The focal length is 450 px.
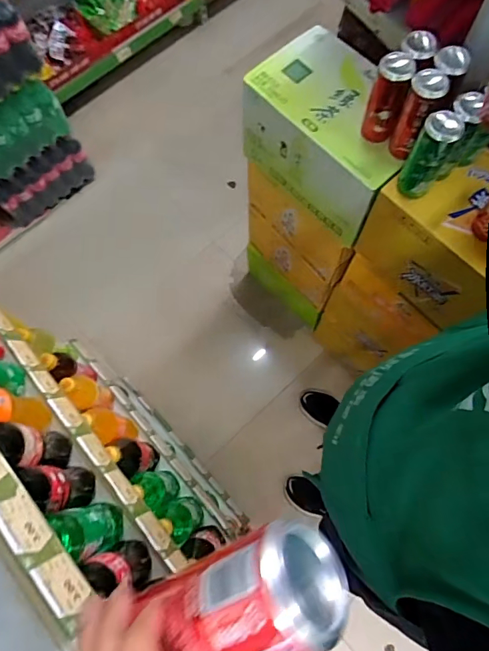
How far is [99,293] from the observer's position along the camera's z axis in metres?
1.944

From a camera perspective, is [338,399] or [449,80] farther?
[338,399]

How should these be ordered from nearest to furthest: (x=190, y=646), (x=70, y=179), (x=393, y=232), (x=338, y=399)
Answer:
(x=190, y=646) < (x=393, y=232) < (x=338, y=399) < (x=70, y=179)

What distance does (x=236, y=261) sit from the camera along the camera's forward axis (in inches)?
70.14

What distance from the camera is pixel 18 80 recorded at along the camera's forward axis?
5.092ft

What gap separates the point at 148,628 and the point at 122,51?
94.05 inches

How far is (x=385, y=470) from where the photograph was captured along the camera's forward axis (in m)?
0.434

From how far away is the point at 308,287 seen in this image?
139.1 centimetres

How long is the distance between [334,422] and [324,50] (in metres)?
0.775

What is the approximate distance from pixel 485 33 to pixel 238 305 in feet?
3.891

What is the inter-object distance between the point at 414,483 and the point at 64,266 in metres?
1.839

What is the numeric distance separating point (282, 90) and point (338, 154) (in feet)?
0.608

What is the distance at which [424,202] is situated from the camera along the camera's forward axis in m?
0.783

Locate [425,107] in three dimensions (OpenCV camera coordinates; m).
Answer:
(0.277, -0.334, 0.693)

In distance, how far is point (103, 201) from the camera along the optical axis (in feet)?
6.669

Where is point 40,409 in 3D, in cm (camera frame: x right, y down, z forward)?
(-31.0, 12.8, 68.9)

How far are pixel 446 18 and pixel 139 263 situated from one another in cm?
156.5

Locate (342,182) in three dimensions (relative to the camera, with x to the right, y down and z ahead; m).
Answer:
(0.185, -0.269, 0.853)

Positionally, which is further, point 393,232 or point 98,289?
point 98,289

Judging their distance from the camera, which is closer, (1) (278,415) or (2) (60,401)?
(2) (60,401)

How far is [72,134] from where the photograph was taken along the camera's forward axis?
1831 millimetres

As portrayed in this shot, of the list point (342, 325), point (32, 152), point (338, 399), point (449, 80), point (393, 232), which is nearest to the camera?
point (449, 80)

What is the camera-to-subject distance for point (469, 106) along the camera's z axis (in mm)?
654
